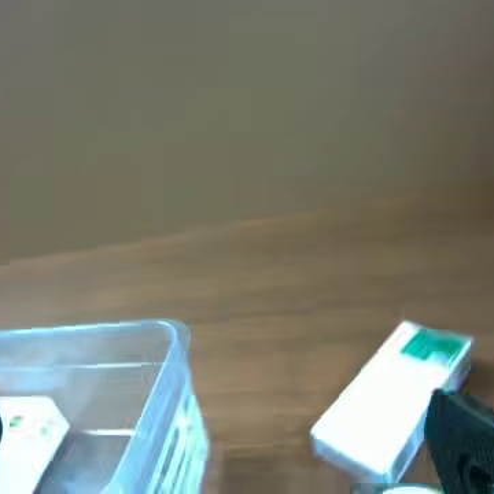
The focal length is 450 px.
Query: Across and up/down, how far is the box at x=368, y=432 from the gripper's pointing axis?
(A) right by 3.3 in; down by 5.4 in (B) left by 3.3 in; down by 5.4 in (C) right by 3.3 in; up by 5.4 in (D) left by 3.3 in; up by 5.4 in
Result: A
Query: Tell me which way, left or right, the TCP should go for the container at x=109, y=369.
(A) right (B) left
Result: B
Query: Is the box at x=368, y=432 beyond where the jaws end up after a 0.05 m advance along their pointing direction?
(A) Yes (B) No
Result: A
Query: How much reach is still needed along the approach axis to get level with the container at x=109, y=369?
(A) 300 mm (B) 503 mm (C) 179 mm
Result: C
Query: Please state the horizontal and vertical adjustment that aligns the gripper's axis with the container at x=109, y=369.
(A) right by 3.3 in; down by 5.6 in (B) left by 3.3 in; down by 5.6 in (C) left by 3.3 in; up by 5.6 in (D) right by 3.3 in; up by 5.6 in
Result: B
